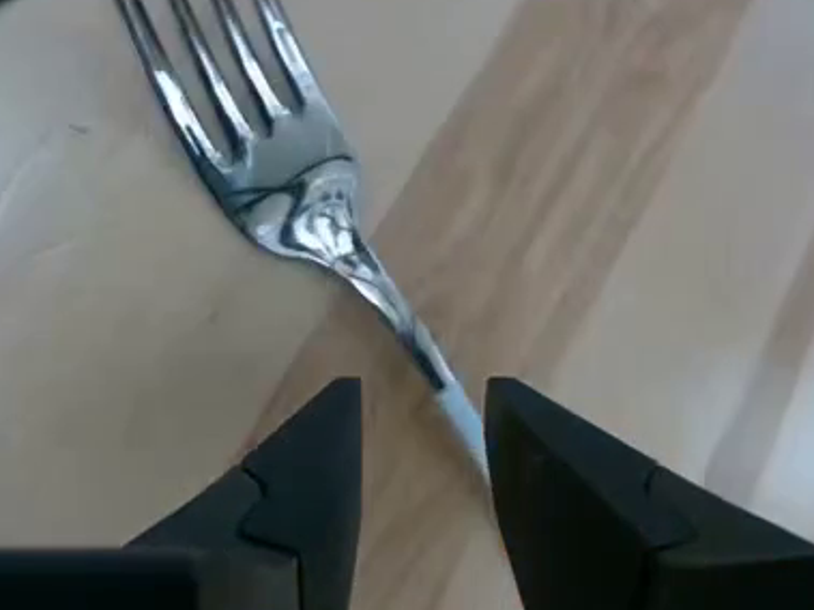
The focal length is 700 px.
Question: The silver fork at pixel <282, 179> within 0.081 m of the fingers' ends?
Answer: Yes

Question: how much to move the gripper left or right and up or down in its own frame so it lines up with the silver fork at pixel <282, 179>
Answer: 0.026 m left, then 0.031 m up

